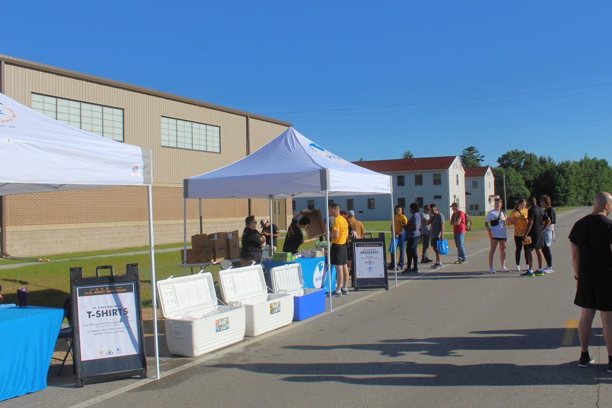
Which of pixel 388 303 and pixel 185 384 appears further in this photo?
pixel 388 303

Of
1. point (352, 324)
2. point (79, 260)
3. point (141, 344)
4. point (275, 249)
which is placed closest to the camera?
point (141, 344)

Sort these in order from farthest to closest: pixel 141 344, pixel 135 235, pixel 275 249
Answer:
pixel 135 235
pixel 275 249
pixel 141 344

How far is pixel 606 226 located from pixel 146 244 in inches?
913

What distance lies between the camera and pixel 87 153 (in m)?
5.18

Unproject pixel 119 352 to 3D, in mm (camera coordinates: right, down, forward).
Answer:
(-2056, 1629, 5309)

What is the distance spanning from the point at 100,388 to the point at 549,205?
10738 mm

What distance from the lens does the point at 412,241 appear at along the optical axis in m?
13.0

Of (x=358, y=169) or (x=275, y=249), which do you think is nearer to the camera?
(x=358, y=169)

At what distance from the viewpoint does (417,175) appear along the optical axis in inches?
2285

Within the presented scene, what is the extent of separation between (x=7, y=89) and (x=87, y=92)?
140 inches

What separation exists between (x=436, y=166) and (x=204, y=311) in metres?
53.4

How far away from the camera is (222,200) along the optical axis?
1158 inches

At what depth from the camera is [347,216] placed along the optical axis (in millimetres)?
12398

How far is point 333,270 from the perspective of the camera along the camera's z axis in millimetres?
10938

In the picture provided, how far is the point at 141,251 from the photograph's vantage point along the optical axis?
21719mm

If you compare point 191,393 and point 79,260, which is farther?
point 79,260

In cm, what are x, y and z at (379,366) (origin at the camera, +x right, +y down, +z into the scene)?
(83, 184, 546)

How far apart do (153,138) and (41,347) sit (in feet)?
69.8

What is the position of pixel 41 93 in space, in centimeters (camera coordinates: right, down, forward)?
(-1098, -459, 2002)

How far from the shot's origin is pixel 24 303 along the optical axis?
5.36 meters

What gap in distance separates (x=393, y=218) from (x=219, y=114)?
63.6 ft

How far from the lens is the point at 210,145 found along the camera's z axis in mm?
28641
